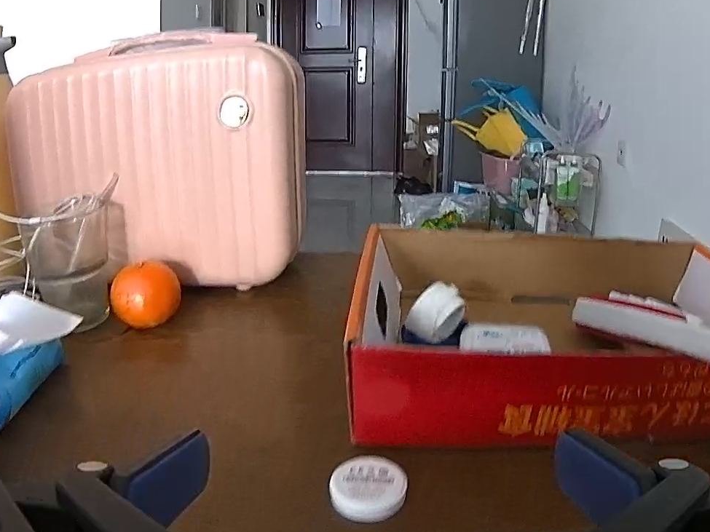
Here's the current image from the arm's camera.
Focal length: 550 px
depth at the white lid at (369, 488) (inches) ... 10.7
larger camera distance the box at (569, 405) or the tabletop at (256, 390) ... tabletop
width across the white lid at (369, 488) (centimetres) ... 4.1
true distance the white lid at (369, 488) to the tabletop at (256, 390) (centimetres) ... 13.1
